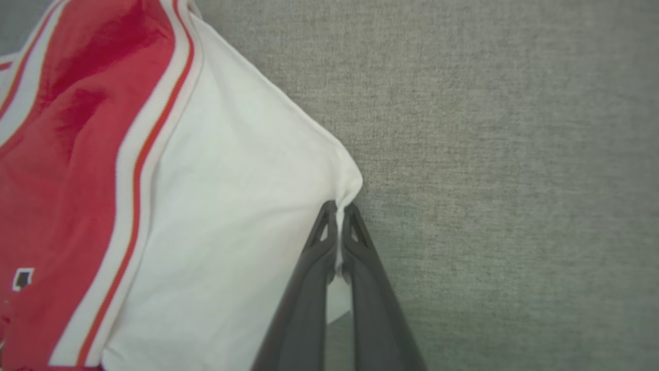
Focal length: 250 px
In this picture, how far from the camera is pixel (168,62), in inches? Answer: 4.0 in
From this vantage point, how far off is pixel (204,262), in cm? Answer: 10.0 cm
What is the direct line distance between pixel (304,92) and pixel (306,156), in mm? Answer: 28 mm
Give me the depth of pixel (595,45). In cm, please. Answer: 8.8 cm
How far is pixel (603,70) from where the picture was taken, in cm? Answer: 8.7 cm
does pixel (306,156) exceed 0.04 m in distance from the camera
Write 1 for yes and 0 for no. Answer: 1
